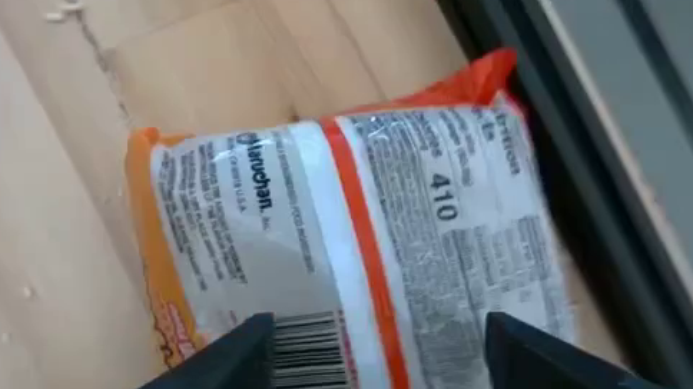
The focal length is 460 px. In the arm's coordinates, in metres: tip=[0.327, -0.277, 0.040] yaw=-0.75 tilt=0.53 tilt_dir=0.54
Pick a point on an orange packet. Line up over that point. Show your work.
Orange packet: at (345, 262)
Spot straight below the gripper: (380, 328)
Error right in the image ≈ -0.009 m
Error up in the image ≈ 0.017 m
Image right, in the arm's axes = (cos(yaw), sin(yaw)) = (cos(-0.75), sin(-0.75)) = (0.732, -0.682)
Image up, in the arm's axes = (-sin(yaw), cos(yaw)) = (0.682, 0.732)
Move = error right × image right + error up × image up = -0.009 × (0.732, -0.682) + 0.017 × (0.682, 0.732) = (0.005, 0.019) m
Goal = tip + move = (0.327, -0.277) + (0.005, 0.019) = (0.332, -0.258) m
Length of the move = √(0.005² + 0.019²) = 0.01965 m
Lined up already (within 0.02 m)? 0.01965 < 0.02, so yes
